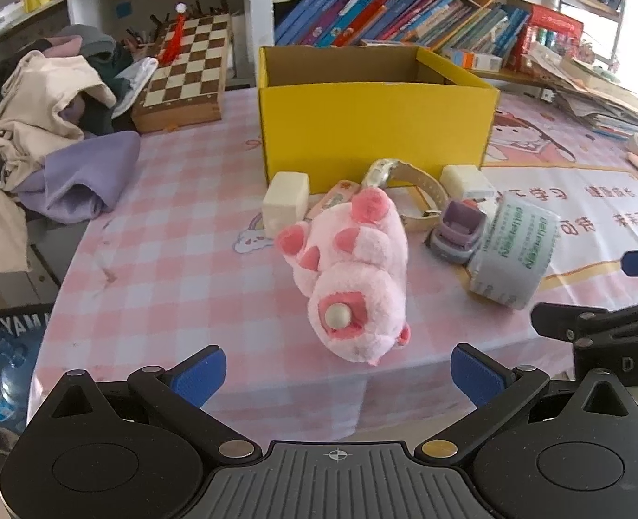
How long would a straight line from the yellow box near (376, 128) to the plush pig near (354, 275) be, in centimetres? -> Roughly 17.8 centimetres
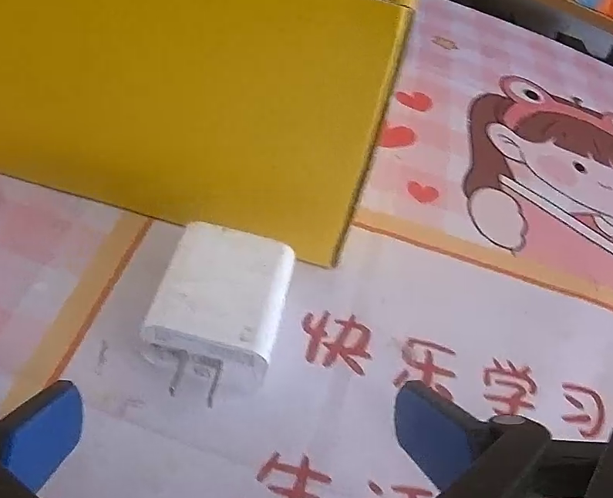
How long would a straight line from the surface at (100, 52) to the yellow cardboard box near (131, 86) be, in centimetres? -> Roughly 1.7 centimetres
